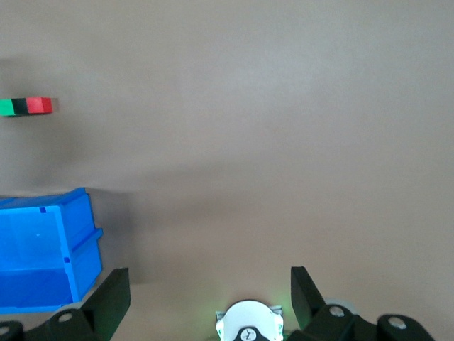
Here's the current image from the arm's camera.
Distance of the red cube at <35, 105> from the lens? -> about 63.5 centimetres
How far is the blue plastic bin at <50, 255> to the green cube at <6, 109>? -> about 39.2 centimetres
